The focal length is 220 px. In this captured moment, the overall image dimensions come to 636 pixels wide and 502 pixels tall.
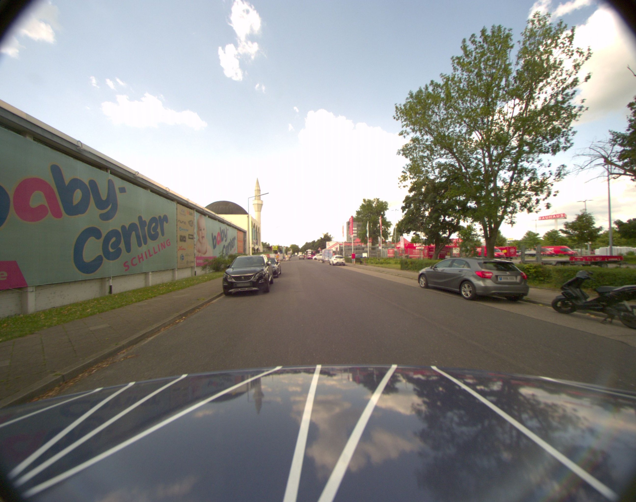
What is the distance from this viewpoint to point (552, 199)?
1722cm

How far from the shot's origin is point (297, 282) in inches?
516

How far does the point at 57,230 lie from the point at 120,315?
761cm

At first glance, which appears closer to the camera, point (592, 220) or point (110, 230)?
point (110, 230)

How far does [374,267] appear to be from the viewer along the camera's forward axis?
25368 millimetres

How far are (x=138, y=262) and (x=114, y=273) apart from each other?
2103mm

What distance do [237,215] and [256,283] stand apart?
168ft

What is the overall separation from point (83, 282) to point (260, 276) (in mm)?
10090

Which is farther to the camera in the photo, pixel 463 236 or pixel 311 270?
pixel 311 270

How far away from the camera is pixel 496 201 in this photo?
18.3 m

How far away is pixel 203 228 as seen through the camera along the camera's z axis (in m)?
26.4

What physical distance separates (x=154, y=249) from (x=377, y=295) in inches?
669

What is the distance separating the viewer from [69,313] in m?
6.91

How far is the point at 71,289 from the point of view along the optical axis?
10.9 metres

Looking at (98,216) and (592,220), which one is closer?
(98,216)

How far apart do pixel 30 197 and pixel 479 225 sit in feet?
87.0

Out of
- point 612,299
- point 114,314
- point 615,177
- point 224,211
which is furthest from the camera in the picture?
point 224,211

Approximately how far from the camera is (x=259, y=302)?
8.12 metres

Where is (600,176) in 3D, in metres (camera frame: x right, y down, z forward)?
(18.03, -4.92, 14.33)

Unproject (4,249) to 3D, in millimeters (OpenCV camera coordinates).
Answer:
(-11505, -150, 8156)

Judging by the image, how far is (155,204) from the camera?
56.2 feet

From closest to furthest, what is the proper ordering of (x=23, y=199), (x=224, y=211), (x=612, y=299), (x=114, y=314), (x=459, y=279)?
1. (x=612, y=299)
2. (x=114, y=314)
3. (x=459, y=279)
4. (x=23, y=199)
5. (x=224, y=211)

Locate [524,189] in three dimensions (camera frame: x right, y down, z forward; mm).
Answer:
(16585, -5176, 18034)
